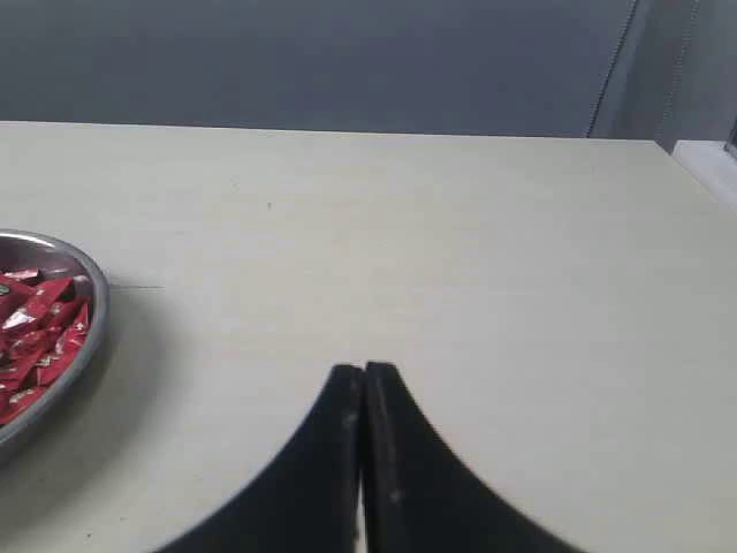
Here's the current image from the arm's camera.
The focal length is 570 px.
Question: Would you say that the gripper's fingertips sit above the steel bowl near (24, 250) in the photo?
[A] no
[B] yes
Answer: A

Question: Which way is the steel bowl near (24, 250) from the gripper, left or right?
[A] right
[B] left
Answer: B

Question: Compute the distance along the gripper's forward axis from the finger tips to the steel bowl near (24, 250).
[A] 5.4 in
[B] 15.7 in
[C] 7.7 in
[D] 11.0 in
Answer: D

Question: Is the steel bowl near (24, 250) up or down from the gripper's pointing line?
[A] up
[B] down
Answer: B

